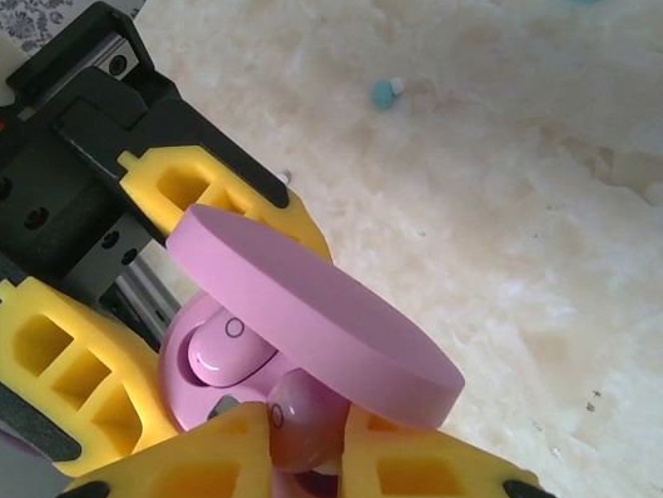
Quick sanity check: the surface at x=258, y=80 more than 30 inches out from the camera? (Y/N)
N
Quick sanity check: the surface at x=62, y=144 more than 3 inches out from the camera? (Y/N)
Y
Quick sanity check: the surface at x=16, y=287 more than 1.8 inches out from the camera? (Y/N)
Y
Quick sanity check: the surface at x=258, y=113 more than 8 inches out from the camera? (Y/N)
Y
Quick sanity check: the surface at x=516, y=211 more than 7.5 inches out from the camera? (Y/N)
Y
Quick sanity check: the surface at x=572, y=450 more than 30 inches out from the camera? (Y/N)
N
